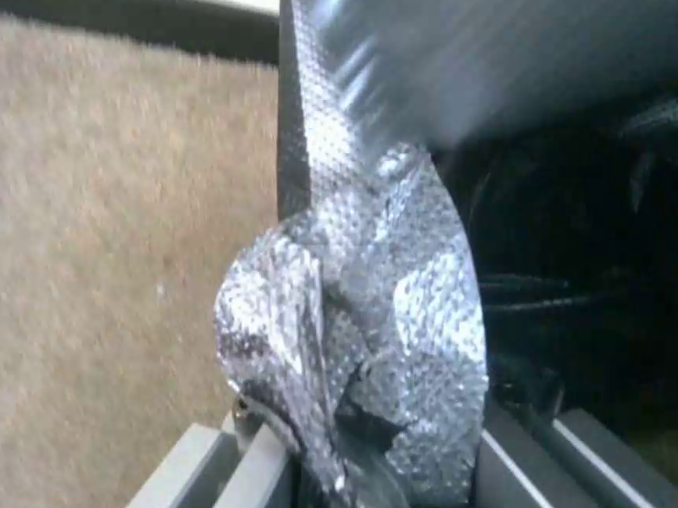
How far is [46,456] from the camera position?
29.4 cm

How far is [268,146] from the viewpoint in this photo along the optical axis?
0.434m

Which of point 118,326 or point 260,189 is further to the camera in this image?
point 260,189

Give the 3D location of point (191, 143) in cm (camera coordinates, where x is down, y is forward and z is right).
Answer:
(-9.0, 40.9, -15.8)

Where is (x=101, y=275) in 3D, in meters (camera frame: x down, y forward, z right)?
(0.015, 0.345, -0.220)

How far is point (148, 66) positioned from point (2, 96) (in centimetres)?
13.8

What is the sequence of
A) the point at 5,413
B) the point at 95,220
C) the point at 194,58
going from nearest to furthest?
the point at 5,413
the point at 95,220
the point at 194,58

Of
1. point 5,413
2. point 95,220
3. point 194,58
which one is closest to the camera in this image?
point 5,413

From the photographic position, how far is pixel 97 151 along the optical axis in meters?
0.377

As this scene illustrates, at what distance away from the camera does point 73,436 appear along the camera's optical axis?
11.93 inches

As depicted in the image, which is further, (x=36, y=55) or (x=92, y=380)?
(x=36, y=55)

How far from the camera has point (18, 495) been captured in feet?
0.925

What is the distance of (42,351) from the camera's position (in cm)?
31.5

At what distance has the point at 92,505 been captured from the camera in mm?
293

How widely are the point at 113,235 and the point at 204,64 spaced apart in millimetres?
183

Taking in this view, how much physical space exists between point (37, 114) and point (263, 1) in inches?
9.63

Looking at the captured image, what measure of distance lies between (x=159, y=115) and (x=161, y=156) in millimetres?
39

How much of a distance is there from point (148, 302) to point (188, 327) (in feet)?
0.132

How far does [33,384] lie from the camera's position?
306mm

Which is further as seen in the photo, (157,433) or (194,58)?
(194,58)

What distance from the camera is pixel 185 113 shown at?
1.365 feet

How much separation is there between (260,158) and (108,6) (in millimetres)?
195

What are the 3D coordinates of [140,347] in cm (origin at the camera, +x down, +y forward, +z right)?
(6.3, 33.6, -17.8)
